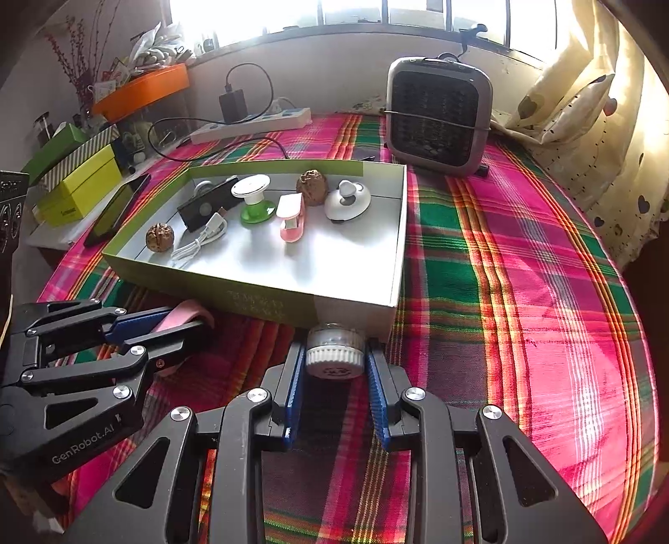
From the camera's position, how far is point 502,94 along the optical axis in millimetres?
358

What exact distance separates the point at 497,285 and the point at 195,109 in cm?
78.5

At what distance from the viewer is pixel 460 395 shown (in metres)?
0.112

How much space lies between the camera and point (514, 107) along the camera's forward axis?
365mm

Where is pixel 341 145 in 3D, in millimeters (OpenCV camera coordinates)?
(12, -188, 323)

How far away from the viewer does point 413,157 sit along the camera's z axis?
25.9 cm

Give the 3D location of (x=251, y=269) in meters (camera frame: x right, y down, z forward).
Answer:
(-0.057, -0.008, 0.177)

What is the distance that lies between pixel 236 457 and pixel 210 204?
21.8 centimetres

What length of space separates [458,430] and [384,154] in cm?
30.8

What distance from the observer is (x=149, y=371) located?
0.089 metres

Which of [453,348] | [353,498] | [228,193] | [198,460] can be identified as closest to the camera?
[198,460]

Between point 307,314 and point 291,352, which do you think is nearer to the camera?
point 291,352

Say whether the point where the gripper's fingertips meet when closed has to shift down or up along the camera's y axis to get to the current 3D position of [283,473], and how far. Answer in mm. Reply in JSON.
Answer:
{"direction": "down", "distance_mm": 54}

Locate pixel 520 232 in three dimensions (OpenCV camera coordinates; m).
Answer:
(0.176, -0.046, 0.191)

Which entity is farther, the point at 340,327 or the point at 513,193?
the point at 513,193

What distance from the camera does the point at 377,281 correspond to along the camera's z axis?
0.529 ft

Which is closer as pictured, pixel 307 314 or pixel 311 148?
pixel 307 314

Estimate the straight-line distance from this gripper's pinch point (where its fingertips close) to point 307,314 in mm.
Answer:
24

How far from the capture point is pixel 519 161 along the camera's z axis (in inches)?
12.12

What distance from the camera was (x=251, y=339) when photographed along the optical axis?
5.63 inches

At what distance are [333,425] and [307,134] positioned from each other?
40.5 centimetres

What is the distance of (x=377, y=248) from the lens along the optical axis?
18.0cm

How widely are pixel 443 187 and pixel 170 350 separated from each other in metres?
0.270

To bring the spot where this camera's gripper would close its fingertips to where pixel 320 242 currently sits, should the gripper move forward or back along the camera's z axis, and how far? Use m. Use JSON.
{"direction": "forward", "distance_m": 0.060}

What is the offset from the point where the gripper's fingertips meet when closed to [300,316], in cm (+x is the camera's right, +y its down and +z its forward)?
(-1.8, -1.8, 0.2)

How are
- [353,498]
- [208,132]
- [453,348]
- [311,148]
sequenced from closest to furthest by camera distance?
[353,498] → [453,348] → [311,148] → [208,132]

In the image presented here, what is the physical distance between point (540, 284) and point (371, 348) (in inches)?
5.91
